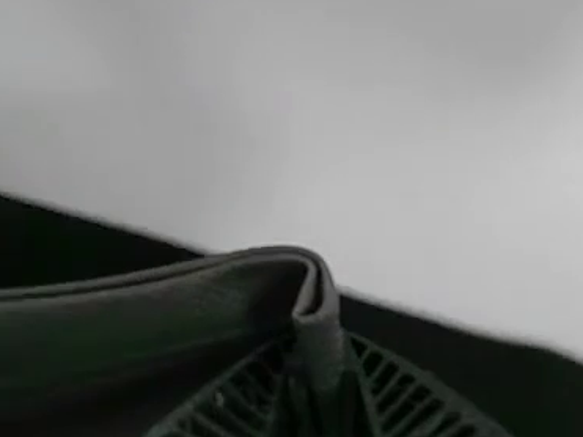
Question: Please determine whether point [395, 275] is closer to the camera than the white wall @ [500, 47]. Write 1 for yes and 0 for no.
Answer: 0

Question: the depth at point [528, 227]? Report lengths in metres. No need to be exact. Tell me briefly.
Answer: From the lens, point [528, 227] is about 0.29 metres away.

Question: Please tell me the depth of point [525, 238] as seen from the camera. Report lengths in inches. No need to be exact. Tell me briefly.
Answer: Point [525, 238] sits 11 inches from the camera.

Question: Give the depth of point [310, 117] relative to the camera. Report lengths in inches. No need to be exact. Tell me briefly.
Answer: Point [310, 117] has a depth from the camera of 11 inches.

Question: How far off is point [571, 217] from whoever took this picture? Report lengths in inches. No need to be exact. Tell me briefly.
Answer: The z-distance from the camera to point [571, 217] is 11 inches.

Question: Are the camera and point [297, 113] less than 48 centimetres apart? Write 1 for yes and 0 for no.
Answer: 1

